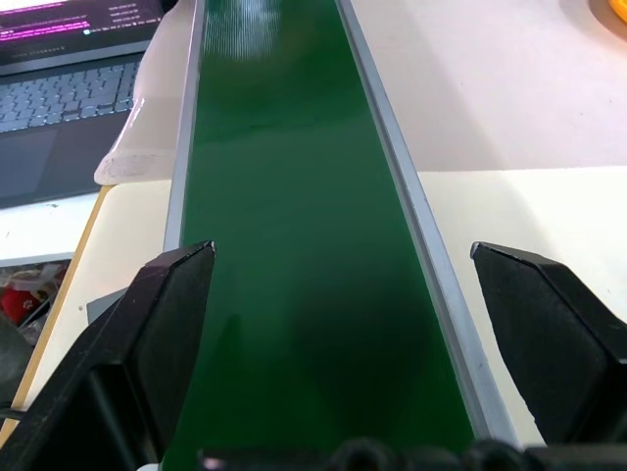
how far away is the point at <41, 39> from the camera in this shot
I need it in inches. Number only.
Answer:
16.4
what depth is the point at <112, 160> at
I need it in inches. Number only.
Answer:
8.6
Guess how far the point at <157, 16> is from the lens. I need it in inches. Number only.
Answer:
16.2
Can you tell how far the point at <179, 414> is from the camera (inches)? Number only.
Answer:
3.0
